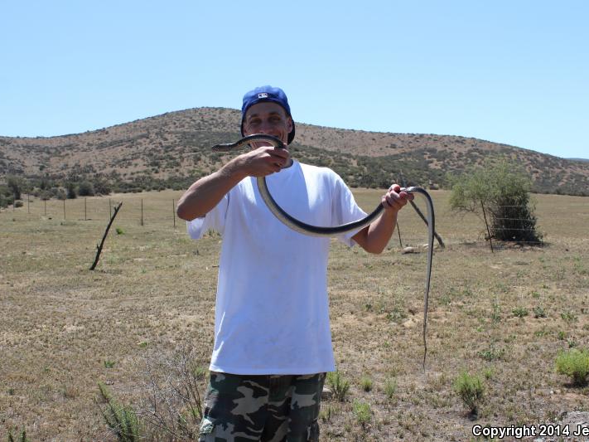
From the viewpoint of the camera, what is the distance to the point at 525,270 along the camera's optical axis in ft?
47.4

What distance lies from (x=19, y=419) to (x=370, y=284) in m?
8.82

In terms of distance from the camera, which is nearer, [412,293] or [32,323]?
[32,323]

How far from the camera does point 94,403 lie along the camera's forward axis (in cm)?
602

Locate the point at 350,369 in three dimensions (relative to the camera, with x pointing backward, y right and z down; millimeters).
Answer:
(-7094, 714, 1877)

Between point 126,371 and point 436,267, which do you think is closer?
point 126,371

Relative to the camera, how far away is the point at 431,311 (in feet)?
33.5

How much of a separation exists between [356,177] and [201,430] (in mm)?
55899

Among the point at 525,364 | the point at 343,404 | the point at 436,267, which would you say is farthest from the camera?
the point at 436,267

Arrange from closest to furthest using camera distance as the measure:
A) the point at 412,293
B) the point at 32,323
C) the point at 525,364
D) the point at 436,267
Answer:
the point at 525,364 < the point at 32,323 < the point at 412,293 < the point at 436,267

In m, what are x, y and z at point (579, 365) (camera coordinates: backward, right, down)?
(-5.99, 3.07, 1.55)

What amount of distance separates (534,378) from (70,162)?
3092 inches

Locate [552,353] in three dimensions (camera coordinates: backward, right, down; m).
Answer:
(-7.25, 3.37, 1.73)

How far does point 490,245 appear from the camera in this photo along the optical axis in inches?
735

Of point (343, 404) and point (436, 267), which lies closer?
point (343, 404)

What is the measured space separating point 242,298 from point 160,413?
8.92ft

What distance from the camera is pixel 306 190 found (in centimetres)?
269

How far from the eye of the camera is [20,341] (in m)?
8.73

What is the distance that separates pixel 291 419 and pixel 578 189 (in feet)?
240

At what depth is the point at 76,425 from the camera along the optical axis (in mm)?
5497

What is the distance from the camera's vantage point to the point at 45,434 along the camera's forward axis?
5.35 m

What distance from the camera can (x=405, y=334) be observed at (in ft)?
28.6

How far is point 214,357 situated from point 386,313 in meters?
8.01
